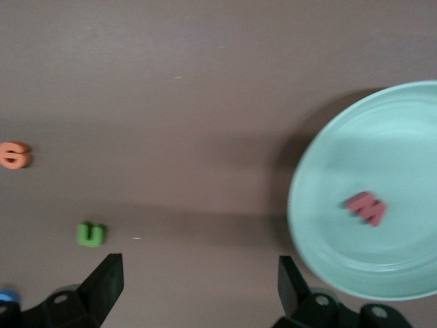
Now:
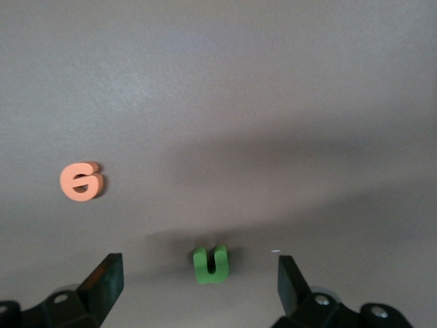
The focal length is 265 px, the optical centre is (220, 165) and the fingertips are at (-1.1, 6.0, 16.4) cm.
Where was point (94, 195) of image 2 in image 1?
[21, 166]
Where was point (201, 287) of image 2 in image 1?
[79, 247]
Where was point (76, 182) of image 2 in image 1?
[8, 155]
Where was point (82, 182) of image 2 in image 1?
[13, 156]
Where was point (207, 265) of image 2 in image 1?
[87, 233]
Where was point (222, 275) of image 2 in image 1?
[96, 242]
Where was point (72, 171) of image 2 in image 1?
[5, 147]
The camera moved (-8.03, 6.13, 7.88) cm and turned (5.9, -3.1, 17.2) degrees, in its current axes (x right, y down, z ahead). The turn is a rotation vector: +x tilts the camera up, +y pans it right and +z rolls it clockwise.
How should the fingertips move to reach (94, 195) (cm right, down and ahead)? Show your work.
In image 1: (21, 166)
Lens distortion: small
Without the rotation = (21, 166) rotated by (-5.9, 3.1, -17.2) degrees = (52, 248)
Parallax in y = 248 - 195 = 53 px
Pixels from centre = 248 - 165 = 83 px
Depth = (focal length * move down - pixels from centre * move ahead) / parallax = (265 * 6.13 - 83 * 7.88) / 53 = (1624.45 - 654.04) / 53 = 970.41 / 53 = 18.3 cm
Right of the camera = (x - centre x) * depth / focal length = (94 - 220) * 18.3 / 265 = -8.7 cm
Down from the camera = (y - centre y) * depth / focal length = (195 - 165) * 18.3 / 265 = 2.1 cm
From the fingertips = (right, down, depth) - fingertips = (-8.7, 2.1, 18.3) - (-1.1, 6.0, 16.4) = (-7.6, -3.9, 1.9) cm
Between the fingers? no
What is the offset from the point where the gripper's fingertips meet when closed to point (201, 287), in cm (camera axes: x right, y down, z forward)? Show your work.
In image 1: (79, 247)
Lens distortion: small
Without the rotation = (79, 247) rotated by (-5.9, 3.1, -17.2) degrees = (126, 313)
Parallax in x = 126 - 201 = -75 px
Pixels from centre = 126 - 220 = -94 px
Depth = (focal length * move right - pixels from centre * move ahead) / parallax = (265 * (-8.03) - (-94) * 7.88) / (-75) = (-2127.95 - (-740.72)) / (-75) = -1387.23 / (-75) = 18.5 cm
Right of the camera = (x - centre x) * depth / focal length = (201 - 220) * 18.5 / 265 = -1.3 cm
Down from the camera = (y - centre y) * depth / focal length = (287 - 165) * 18.5 / 265 = 8.5 cm
From the fingertips = (right, down, depth) - fingertips = (-1.3, 8.5, 18.5) - (-1.1, 6.0, 16.4) = (-0.2, 2.5, 2.1) cm
Between the fingers? no
